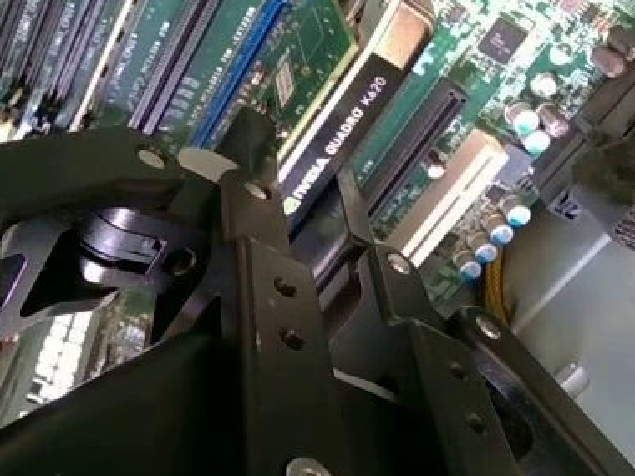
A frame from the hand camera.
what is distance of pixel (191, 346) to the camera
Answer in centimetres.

approximately 8 centimetres

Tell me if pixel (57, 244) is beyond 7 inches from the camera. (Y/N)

N

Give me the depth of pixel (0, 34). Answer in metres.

approximately 0.18 metres

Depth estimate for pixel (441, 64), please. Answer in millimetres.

approximately 207 millimetres

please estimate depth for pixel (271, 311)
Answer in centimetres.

approximately 9 centimetres

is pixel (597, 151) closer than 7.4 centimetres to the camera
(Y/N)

N

